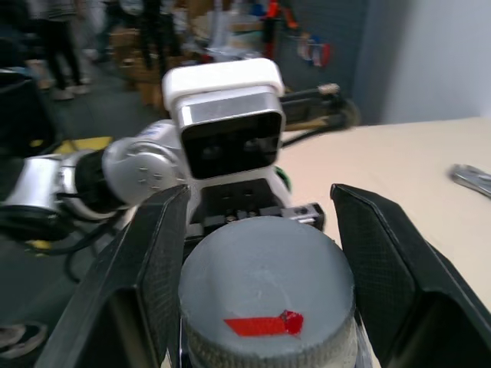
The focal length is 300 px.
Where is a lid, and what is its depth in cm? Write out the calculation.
Location: (268, 295)
Edge pixels: (179, 292), (354, 292)
Size in the image = 354 - 179 = 175 px
True size ~ 4.5 cm
Distance from the camera = focal length * true size / size in the image = 300 * 4.5 / 175 = 7.7 cm
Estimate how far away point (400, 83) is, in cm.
93.0
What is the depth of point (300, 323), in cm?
7.0
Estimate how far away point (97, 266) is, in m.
0.06
